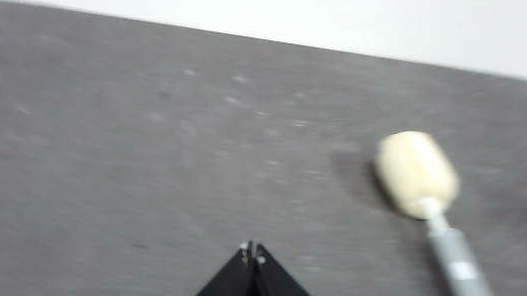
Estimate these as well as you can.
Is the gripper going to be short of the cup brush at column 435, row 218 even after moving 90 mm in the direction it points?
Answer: Yes.
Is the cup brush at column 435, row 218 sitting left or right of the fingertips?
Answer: Right.
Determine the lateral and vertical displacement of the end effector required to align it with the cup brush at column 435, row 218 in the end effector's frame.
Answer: Right: 147 mm, then down: 96 mm.
